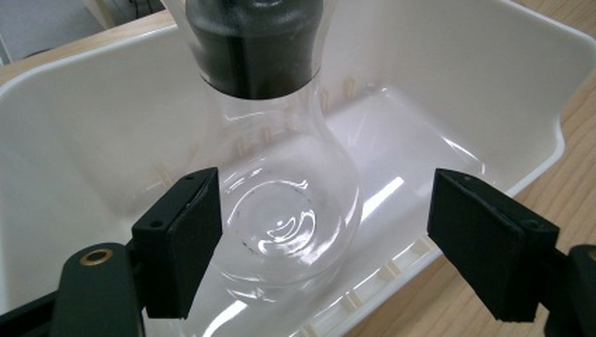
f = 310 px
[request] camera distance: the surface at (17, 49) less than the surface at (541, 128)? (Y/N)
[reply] N
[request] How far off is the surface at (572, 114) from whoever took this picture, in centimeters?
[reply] 23.4 cm
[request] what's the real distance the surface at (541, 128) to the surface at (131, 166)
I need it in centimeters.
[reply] 22.8 cm
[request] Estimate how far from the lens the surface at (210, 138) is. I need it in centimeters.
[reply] 19.2 cm
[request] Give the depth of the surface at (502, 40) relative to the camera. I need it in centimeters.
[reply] 17.5 cm
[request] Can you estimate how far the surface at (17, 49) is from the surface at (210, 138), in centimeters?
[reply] 185.4 cm
